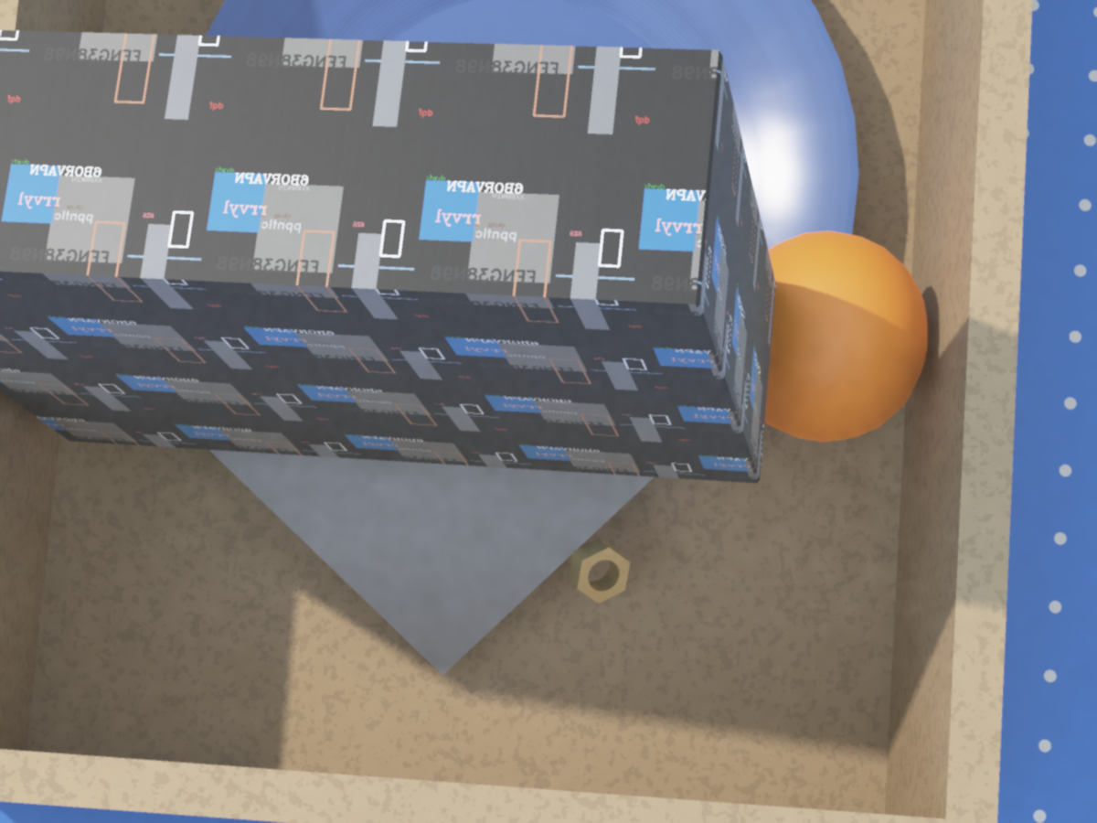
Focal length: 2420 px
the nut located at 609,581 depth from viewpoint ... 75.2 centimeters
d(the box located at 384,251, the nut located at 609,581) ... 22.3 centimeters
the box located at 384,251 distance from viewpoint ... 55.5 centimeters
range to the point at 158,510 ... 77.9 centimeters
farther from lens, the point at 449,45 or the point at 1011,812 ... The point at 1011,812
measured distance the point at 184,700 to the point at 158,510 ... 6.2 centimeters
